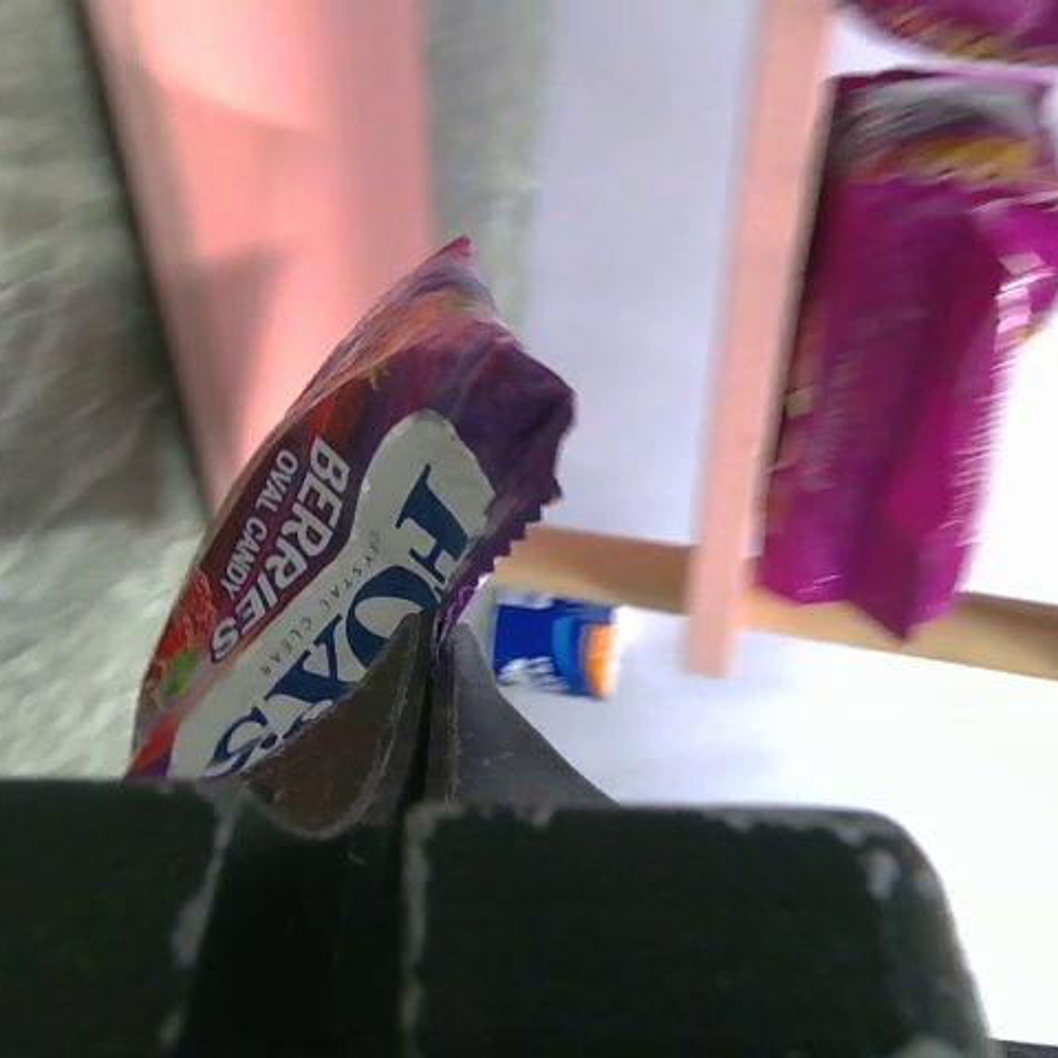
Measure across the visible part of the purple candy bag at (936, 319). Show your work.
True size ≈ 15.9 cm
Edges: (883, 624), (979, 77)
Apparent size = √((979 - 883)² + (624 - 77)²) = 555 px
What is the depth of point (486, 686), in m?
0.110
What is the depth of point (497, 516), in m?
0.139
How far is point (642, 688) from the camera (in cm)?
78.9
